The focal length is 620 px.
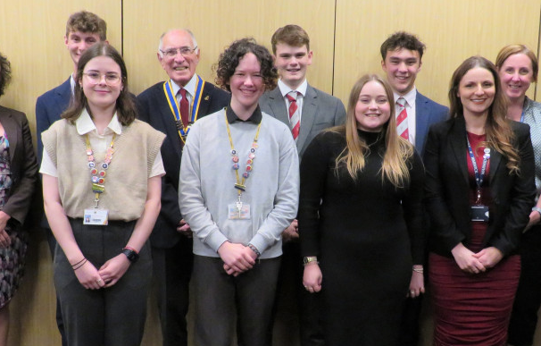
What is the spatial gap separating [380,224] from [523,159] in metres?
0.75

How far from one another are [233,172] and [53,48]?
1517 mm

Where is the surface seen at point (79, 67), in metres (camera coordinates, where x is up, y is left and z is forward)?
(0.44, 0.80, 2.59)

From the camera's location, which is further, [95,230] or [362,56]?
[362,56]

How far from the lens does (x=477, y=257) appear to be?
2755mm

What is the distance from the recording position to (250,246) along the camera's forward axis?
8.36ft

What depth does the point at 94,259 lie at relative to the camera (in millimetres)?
2513

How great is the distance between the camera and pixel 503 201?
278 centimetres

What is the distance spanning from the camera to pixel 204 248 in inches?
103

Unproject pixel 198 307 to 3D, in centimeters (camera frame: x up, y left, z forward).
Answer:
(-58, 31, 265)

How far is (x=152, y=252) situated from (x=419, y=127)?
1.53 metres

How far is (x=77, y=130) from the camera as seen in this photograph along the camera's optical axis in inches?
100

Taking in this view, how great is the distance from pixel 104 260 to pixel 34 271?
3.93 feet

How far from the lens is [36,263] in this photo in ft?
11.4

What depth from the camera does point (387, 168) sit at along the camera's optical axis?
8.51ft

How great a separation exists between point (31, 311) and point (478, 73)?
2727mm

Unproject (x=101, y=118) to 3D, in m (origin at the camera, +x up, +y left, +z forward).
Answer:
(0.23, 0.71, 2.59)

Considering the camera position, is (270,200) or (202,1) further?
(202,1)

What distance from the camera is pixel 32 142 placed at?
3.32 metres

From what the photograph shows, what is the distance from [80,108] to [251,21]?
128 cm
